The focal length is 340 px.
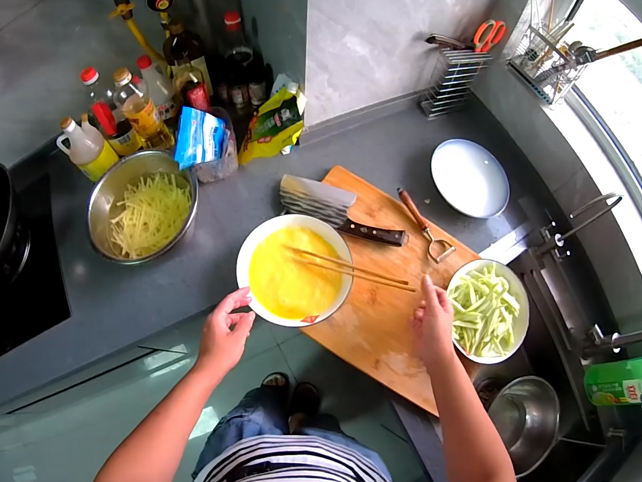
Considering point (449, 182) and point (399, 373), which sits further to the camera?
point (449, 182)

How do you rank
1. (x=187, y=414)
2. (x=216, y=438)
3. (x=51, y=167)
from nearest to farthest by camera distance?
(x=187, y=414)
(x=216, y=438)
(x=51, y=167)

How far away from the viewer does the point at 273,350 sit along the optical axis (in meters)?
1.34

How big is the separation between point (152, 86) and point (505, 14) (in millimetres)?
813

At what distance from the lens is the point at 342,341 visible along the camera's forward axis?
0.59 meters

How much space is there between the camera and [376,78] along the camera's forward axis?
68.1cm

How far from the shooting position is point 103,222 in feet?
1.90

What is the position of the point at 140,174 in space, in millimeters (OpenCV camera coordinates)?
(-373, -142, 628)

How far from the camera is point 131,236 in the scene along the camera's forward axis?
0.60 meters

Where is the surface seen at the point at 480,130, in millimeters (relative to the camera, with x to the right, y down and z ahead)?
(443, -301, 826)

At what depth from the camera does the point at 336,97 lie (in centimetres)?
67.6

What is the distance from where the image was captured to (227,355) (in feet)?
1.46

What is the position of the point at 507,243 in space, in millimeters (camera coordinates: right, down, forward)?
(437, 3, 711)

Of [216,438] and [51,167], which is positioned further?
[51,167]

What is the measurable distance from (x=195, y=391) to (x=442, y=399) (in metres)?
0.34

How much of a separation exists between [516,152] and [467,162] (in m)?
0.21

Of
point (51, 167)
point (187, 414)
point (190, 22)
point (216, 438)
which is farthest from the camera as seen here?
point (51, 167)

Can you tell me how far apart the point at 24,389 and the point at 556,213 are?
138.0 centimetres

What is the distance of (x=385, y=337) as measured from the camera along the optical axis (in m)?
0.60

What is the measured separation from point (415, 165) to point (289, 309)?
441 mm

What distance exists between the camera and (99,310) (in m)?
0.59

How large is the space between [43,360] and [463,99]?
123.7cm

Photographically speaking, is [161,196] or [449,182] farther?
[449,182]
